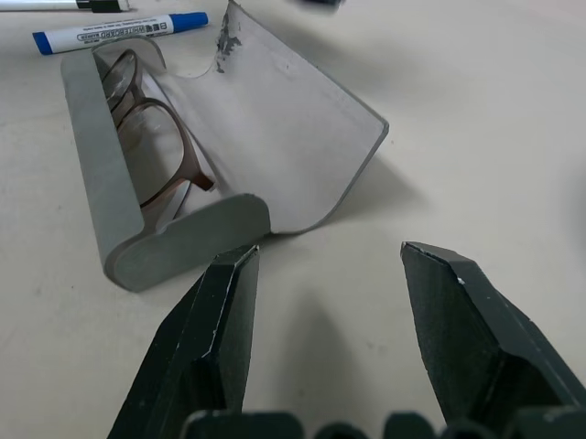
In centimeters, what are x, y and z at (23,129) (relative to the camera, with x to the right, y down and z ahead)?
(-14.0, -4.7, 19.0)

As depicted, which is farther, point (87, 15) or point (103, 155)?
point (87, 15)

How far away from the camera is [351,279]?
0.141m

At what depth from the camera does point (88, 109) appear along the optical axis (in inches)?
6.13

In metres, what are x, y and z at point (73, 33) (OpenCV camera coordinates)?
(-0.148, -0.127, 0.248)

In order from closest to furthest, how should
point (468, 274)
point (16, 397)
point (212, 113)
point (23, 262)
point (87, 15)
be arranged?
point (468, 274)
point (16, 397)
point (23, 262)
point (212, 113)
point (87, 15)

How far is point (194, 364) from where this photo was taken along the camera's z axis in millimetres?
61

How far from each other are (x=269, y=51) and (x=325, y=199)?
0.302ft

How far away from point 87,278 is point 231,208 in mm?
61

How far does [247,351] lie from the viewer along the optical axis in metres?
0.087

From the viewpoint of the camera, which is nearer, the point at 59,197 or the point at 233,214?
the point at 233,214

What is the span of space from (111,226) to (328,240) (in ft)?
0.272

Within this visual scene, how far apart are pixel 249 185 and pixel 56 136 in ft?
0.356

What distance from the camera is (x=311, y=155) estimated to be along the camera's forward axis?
169 millimetres

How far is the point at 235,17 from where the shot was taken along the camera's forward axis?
21.4 cm

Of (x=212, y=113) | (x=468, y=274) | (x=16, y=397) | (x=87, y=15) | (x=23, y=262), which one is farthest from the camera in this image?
(x=87, y=15)

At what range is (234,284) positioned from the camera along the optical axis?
2.94 inches

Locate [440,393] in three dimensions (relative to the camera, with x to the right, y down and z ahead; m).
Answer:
(0.034, 0.039, 0.079)

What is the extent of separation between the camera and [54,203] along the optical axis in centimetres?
15.6

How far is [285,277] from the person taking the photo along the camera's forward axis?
140 mm

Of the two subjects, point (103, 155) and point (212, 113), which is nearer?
point (103, 155)

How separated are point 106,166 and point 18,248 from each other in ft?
0.162

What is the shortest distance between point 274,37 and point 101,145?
0.352 feet
